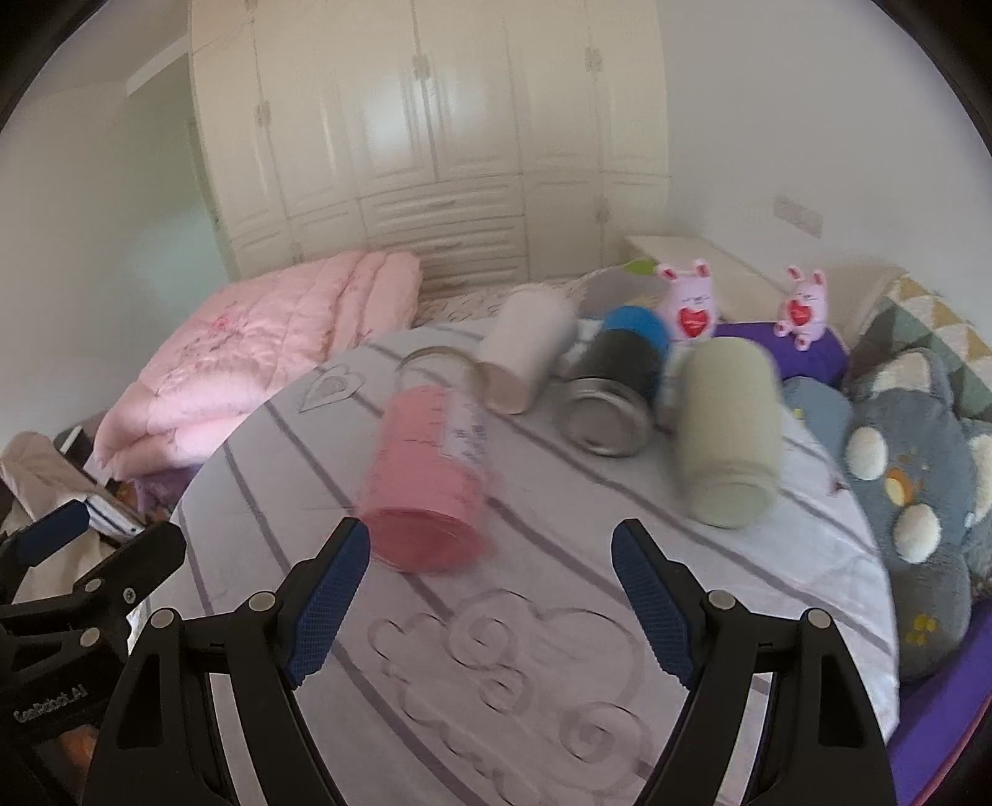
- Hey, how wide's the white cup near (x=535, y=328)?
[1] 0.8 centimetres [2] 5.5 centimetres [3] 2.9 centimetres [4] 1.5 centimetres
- 2
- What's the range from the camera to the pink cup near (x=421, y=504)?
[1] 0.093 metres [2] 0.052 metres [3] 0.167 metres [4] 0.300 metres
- 3
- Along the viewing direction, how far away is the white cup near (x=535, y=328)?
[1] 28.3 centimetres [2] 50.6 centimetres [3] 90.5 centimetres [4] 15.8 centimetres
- 1
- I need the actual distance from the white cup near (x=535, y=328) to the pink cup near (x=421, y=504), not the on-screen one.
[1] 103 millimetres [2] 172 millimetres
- 2
